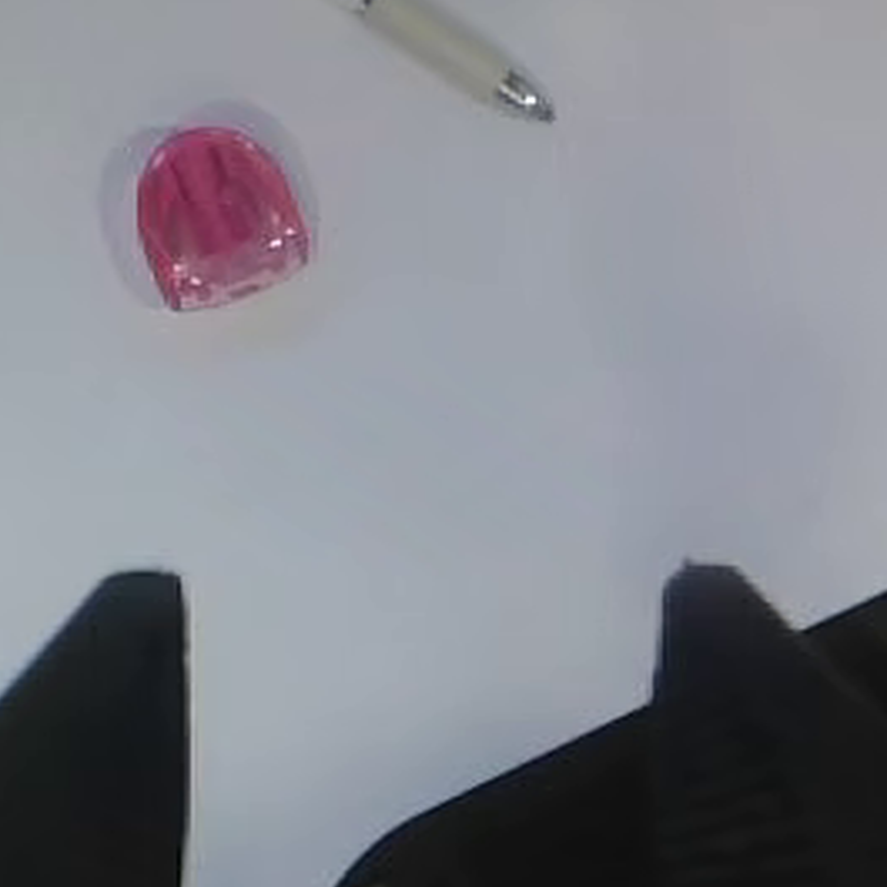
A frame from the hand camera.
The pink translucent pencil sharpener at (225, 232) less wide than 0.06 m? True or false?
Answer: true
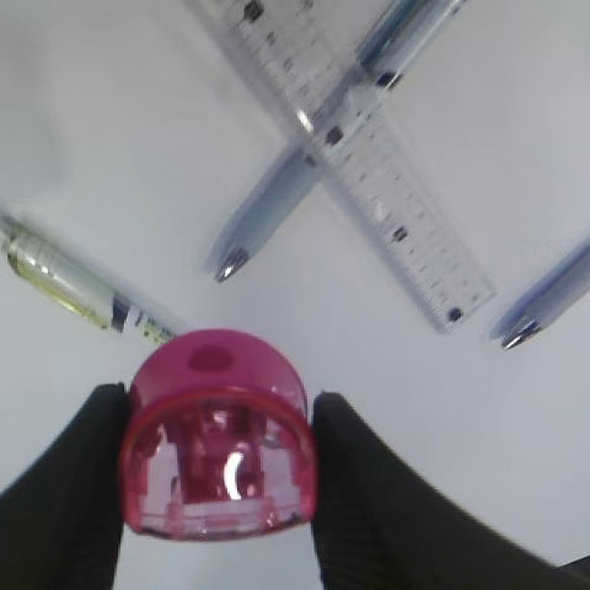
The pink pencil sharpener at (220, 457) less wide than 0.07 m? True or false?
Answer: true
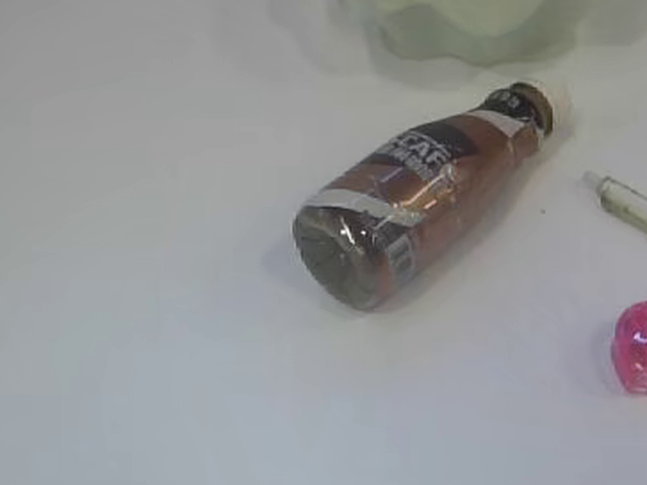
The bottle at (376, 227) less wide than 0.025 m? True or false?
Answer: false
